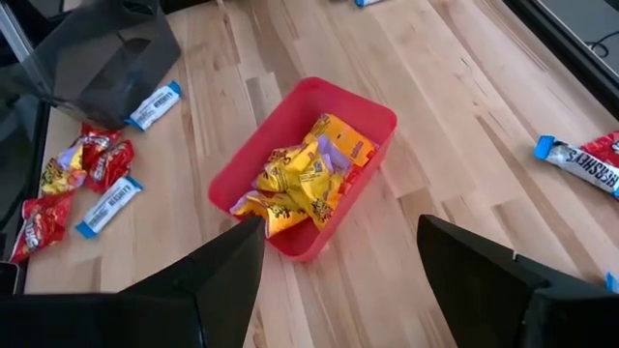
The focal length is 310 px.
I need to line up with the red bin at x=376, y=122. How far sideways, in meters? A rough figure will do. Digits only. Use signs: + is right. +0.06
